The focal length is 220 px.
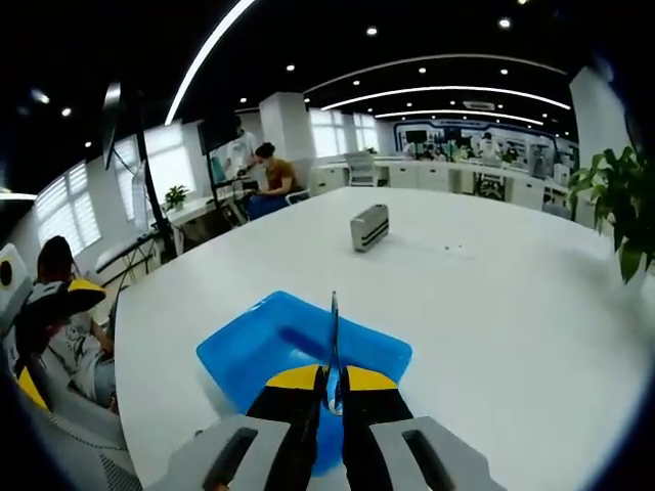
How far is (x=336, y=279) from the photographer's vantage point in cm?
35.1

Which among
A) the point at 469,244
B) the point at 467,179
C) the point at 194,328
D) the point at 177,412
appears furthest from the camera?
the point at 467,179

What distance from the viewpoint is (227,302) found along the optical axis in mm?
330

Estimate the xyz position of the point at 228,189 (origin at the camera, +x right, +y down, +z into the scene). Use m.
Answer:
(-1.085, -0.780, 2.046)

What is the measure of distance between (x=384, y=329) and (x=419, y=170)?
97.86 inches

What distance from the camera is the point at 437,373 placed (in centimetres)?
17.4

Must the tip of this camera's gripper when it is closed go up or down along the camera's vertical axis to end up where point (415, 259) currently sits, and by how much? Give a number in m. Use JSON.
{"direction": "up", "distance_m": 0.068}

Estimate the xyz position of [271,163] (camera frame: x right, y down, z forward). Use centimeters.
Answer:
(-57.3, -97.6, 191.2)

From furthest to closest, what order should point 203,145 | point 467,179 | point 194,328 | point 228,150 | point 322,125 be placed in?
point 322,125 > point 467,179 > point 228,150 > point 203,145 > point 194,328

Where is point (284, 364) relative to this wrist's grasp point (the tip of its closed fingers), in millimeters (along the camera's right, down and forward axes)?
(-53, 47, 84)

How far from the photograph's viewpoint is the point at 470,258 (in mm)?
345

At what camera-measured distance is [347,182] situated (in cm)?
301.9

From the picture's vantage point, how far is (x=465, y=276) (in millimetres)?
301

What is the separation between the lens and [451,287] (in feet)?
0.930

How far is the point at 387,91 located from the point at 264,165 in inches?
148.22

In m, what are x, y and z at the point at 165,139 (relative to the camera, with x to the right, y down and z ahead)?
(-3.056, -2.283, 2.642)

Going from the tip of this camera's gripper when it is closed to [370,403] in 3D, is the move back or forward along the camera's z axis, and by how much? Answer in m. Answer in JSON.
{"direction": "back", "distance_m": 0.058}

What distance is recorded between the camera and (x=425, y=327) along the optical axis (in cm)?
23.1

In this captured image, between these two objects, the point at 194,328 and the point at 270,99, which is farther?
the point at 270,99

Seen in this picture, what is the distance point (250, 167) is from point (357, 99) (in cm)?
376.1

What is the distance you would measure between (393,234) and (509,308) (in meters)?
0.309

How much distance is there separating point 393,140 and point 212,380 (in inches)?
275.44

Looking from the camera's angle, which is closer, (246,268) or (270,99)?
(246,268)

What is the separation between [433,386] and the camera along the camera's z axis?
163 millimetres

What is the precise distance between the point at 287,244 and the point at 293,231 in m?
0.093

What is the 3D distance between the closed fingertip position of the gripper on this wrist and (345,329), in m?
0.065

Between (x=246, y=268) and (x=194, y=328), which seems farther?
(x=246, y=268)
